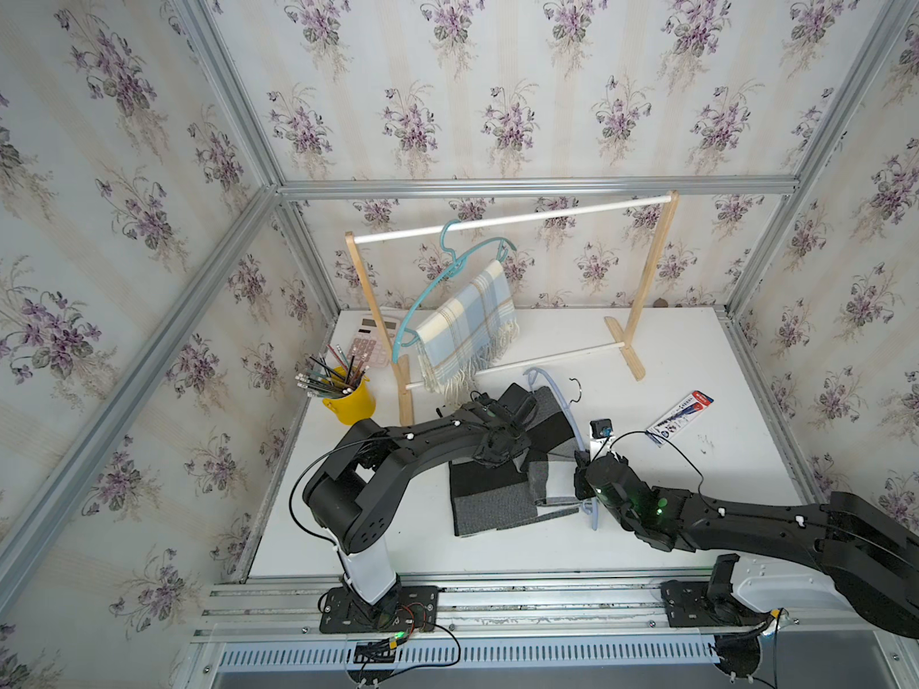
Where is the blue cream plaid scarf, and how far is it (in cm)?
(472, 335), 91.5 cm
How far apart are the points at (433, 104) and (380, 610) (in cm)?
92.7
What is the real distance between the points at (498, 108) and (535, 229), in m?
0.303
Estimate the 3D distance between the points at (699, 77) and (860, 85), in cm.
29.5
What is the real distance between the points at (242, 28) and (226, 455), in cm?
78.9
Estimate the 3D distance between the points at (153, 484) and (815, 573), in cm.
95.6
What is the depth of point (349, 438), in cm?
50.2
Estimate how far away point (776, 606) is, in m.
0.590
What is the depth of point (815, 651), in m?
0.717
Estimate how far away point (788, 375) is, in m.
1.053
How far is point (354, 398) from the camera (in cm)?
92.2
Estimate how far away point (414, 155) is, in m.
0.939
